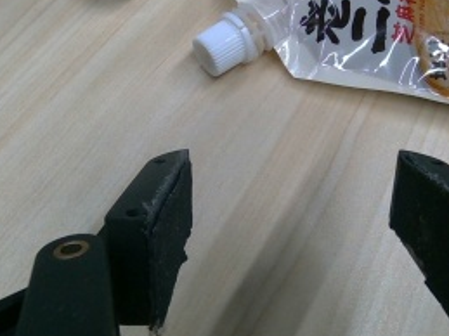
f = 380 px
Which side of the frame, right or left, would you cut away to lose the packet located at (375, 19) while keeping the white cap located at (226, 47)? right
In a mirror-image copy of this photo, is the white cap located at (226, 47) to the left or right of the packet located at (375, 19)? right
